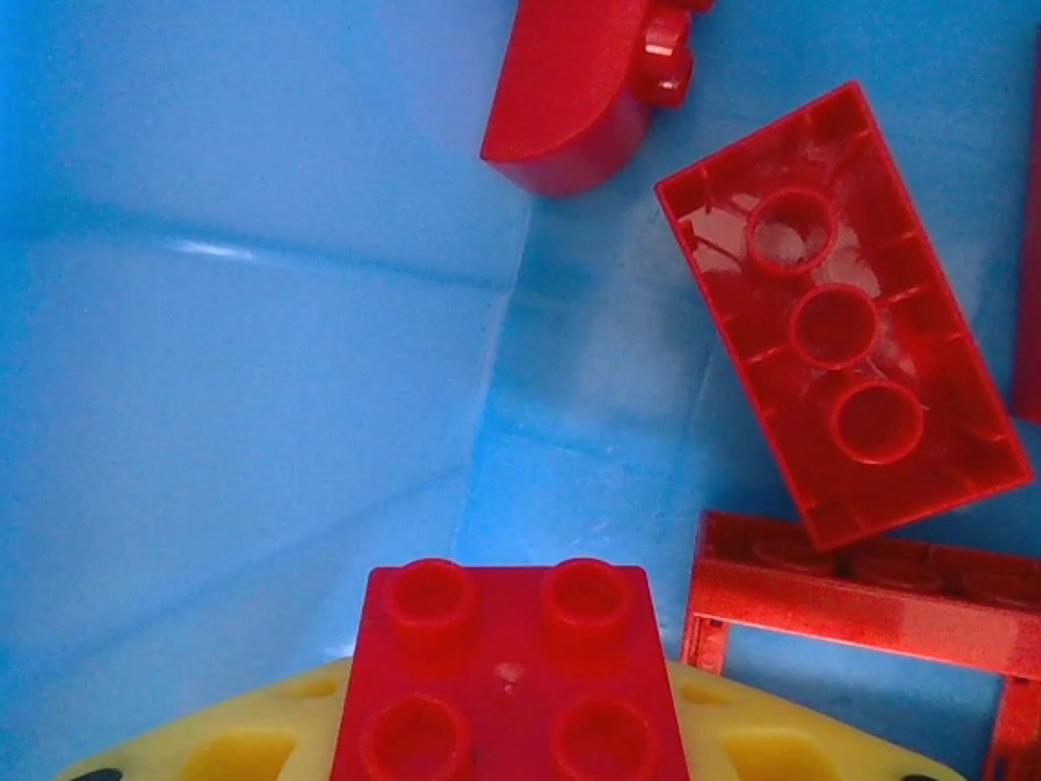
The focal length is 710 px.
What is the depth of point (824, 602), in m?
0.11
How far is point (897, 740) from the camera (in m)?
0.13
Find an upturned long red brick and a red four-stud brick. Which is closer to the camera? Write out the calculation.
Upturned long red brick: at (842, 308), depth: about 10.9 cm
Red four-stud brick: at (513, 725), depth: about 5.8 cm
Depths: 5.8 < 10.9
Closer: red four-stud brick
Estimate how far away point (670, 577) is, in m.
0.14
